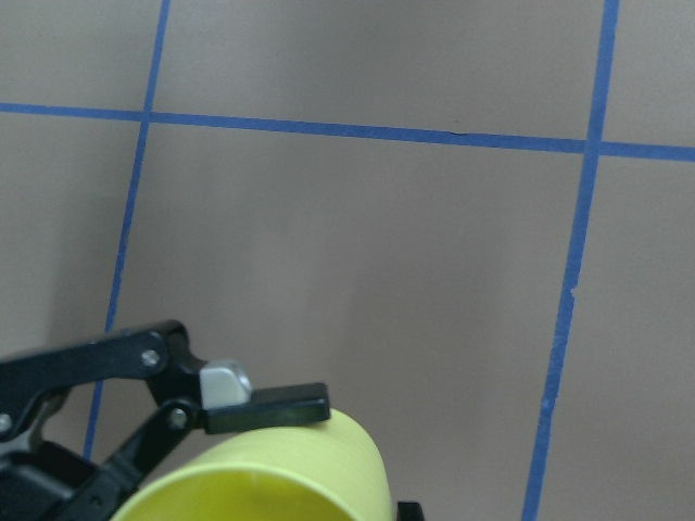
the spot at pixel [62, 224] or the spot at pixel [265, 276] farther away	The spot at pixel [62, 224].
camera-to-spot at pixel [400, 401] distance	386 mm.
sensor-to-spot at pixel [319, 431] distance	172 mm.
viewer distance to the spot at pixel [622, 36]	351 mm.
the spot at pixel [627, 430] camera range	337 mm.
